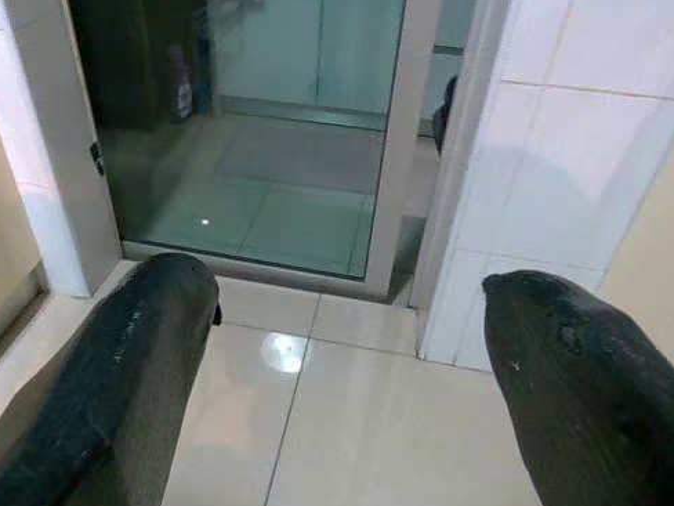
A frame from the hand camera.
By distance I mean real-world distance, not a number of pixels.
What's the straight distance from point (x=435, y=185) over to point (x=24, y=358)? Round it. Approx. 0.80 m
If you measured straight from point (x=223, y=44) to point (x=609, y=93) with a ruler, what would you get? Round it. Approx. 0.65 m
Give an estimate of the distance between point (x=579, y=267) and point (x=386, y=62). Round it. Approx. 0.46 m
